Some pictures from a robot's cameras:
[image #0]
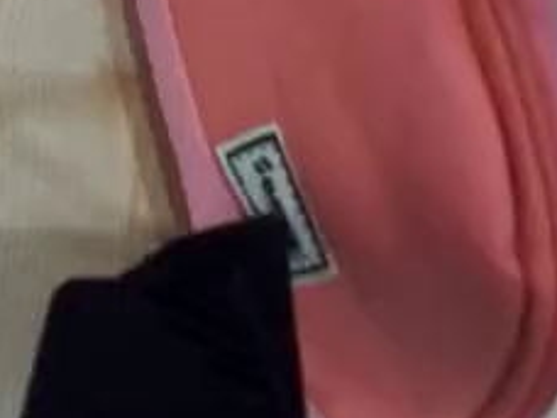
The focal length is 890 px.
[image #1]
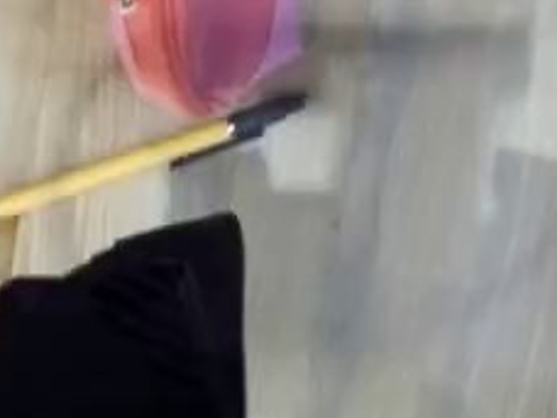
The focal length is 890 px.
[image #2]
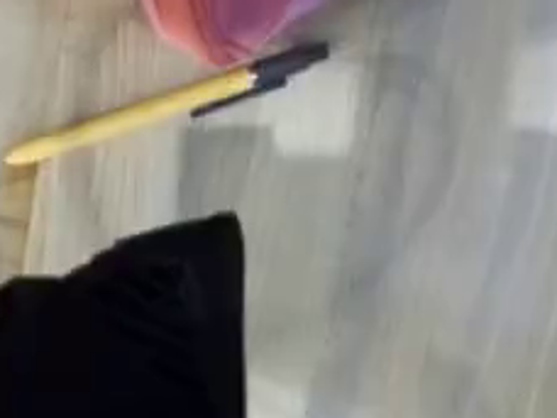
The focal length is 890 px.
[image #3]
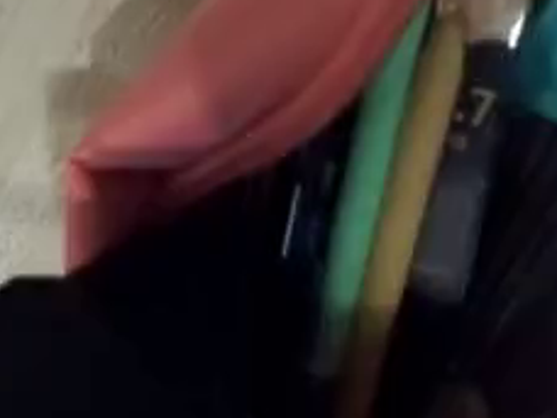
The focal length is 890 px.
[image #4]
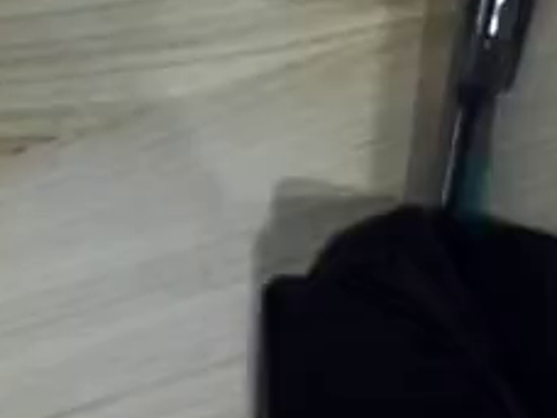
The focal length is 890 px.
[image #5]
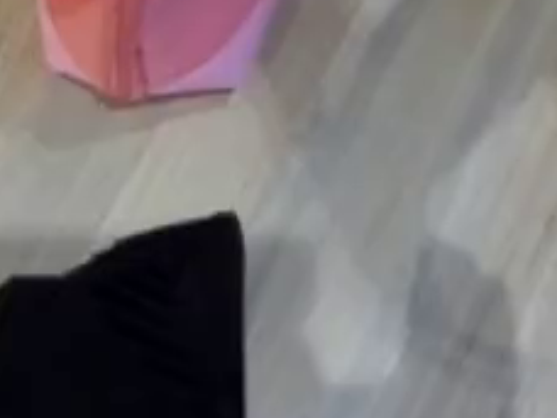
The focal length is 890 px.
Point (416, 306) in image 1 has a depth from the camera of 39 centimeters.
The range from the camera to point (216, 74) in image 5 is 32 centimeters.
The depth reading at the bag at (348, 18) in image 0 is 18 centimeters.
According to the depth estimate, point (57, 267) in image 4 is 21 centimeters from the camera.
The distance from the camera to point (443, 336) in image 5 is 35 centimeters.
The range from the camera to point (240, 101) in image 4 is 21 centimeters.
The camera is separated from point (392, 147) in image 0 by 18 centimeters.
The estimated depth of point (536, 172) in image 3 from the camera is 21 centimeters.
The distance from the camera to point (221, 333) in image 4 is 22 centimeters.
